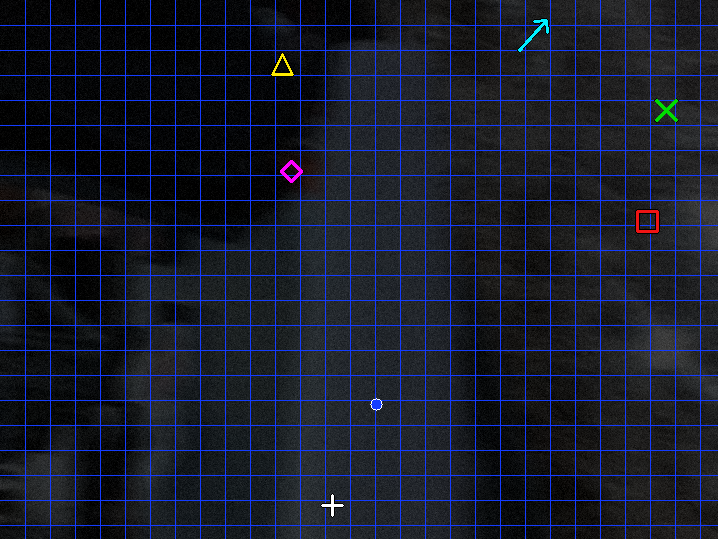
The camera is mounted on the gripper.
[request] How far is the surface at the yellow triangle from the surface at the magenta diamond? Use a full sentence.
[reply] The distance of the surface at the yellow triangle from the surface at the magenta diamond is about 15 mm.
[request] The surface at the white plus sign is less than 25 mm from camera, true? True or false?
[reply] False
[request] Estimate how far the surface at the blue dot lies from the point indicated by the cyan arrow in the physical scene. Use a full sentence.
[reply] The point indicated by the cyan arrow and the surface at the blue dot are 268 mm apart.
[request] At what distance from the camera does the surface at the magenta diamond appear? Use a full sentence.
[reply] Looking through the camera, the surface at the magenta diamond is about 101 mm away.
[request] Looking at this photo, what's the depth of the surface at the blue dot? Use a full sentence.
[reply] The picture puts the surface at the blue dot at a depth of 67 mm.
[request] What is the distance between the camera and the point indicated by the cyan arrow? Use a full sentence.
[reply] The depth of the point indicated by the cyan arrow is 296 mm.
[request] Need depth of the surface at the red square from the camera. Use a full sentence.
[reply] The scene depth at the surface at the red square is 237 mm.
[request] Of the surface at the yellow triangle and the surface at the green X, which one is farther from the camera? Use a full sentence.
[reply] Seen from the camera, of the surface at the green X and the surface at the yellow triangle the further one is the surface at the green X.
